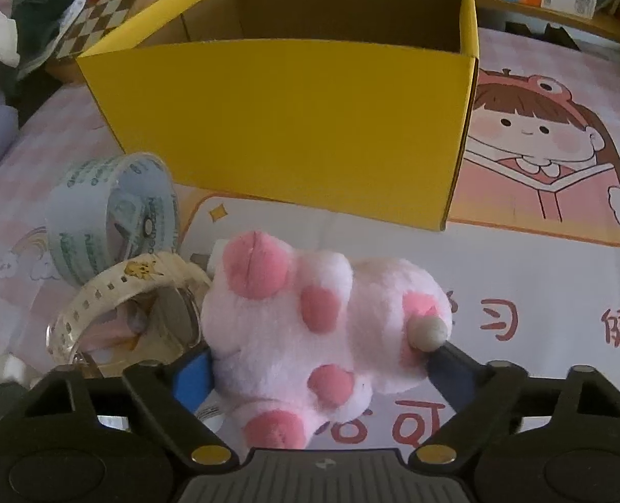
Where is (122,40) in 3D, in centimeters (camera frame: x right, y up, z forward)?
(-14.0, 15.6, 22.8)

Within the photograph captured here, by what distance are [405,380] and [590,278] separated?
16.5 cm

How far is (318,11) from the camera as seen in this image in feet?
1.023

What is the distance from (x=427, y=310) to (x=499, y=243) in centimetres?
12.8

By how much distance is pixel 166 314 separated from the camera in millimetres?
201

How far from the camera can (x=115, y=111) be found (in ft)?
0.745

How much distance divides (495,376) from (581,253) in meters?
0.185

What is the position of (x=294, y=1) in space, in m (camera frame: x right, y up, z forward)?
(-0.017, 0.239, 0.310)

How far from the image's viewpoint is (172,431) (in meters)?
0.062

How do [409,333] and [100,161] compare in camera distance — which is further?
[100,161]

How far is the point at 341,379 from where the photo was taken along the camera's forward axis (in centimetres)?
11.7

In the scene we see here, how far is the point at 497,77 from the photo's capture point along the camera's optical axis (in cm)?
32.8

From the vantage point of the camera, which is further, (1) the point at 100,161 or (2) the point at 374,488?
(1) the point at 100,161

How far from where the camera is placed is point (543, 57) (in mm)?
354

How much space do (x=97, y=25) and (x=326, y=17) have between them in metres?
0.339

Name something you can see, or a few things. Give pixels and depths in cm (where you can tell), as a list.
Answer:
- pink plush toy [315, 321]: 11.9 cm
- tape roll [115, 214]
- watch [130, 291]: 14.7 cm

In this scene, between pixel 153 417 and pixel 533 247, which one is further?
pixel 533 247

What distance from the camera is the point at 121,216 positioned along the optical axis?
0.699 feet
